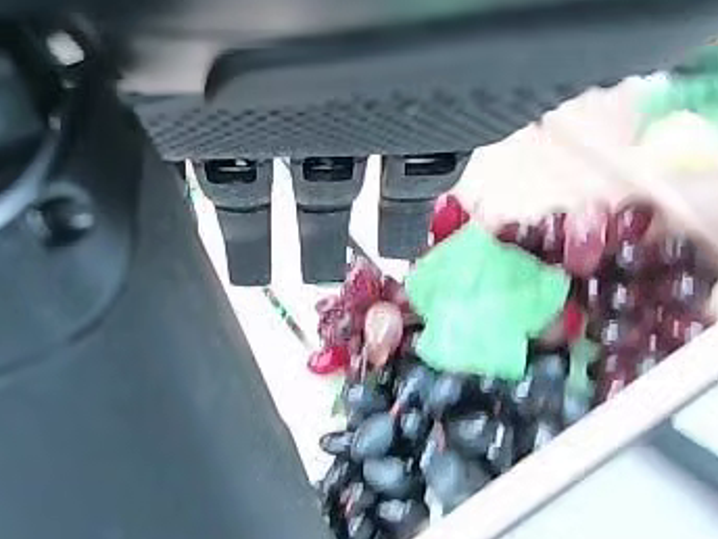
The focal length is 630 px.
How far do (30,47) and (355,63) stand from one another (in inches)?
1.13

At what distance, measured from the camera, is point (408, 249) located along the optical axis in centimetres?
16.6

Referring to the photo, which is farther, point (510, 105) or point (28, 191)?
point (510, 105)

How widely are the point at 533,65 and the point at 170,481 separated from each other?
5.4 centimetres

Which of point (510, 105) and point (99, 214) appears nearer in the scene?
point (99, 214)

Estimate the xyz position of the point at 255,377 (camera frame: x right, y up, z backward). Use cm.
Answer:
(-1.3, -1.3, -7.5)

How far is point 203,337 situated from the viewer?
0.07 metres

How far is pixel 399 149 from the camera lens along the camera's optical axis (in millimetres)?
92

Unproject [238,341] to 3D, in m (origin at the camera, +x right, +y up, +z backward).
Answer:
(-0.014, -0.008, -0.073)

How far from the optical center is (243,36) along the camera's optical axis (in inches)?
2.19

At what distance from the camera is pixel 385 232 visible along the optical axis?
0.536 ft

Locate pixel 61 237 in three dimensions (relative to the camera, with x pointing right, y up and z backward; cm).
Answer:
(-2.5, 0.3, -5.1)

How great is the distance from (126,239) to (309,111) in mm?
28

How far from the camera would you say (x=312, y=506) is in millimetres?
84

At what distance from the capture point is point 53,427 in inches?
2.18

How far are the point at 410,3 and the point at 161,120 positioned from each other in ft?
0.10

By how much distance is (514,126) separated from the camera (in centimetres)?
8.2

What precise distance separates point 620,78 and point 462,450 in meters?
0.26

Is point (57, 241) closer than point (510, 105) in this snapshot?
Yes

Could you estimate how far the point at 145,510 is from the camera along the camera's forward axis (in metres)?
0.06
